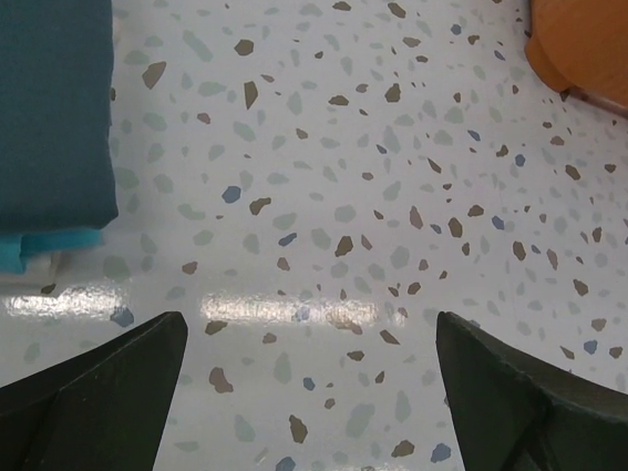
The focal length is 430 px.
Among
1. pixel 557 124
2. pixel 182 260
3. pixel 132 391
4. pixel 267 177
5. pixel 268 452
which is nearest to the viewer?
pixel 132 391

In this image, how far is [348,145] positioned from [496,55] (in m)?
0.228

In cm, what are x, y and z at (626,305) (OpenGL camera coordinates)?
(31.5, -7.0, -41.6)

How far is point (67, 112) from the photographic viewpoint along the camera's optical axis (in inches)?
8.93

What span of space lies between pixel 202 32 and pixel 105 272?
0.690 feet

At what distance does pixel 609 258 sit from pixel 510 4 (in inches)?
12.26

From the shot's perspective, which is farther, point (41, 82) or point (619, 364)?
point (619, 364)

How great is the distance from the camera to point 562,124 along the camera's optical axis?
18.36 inches

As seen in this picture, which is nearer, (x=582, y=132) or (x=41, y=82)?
(x=41, y=82)

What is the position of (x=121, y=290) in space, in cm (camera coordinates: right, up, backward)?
(-12.5, -3.6, -28.4)

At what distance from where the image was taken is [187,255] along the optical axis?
304 millimetres

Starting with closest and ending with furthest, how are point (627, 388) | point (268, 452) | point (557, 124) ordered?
point (268, 452)
point (627, 388)
point (557, 124)

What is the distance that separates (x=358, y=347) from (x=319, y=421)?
0.060 metres

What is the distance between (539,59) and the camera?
0.466 metres

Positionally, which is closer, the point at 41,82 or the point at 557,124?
the point at 41,82

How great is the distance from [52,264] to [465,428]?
0.250 m

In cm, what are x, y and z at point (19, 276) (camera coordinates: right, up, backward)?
(-16.5, -2.3, -24.6)

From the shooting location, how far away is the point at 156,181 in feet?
1.028

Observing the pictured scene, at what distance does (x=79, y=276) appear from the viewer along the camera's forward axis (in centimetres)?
28.0

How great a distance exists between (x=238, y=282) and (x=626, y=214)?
426mm

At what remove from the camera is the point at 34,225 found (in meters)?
0.217

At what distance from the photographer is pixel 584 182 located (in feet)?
1.475

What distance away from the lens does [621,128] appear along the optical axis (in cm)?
49.8
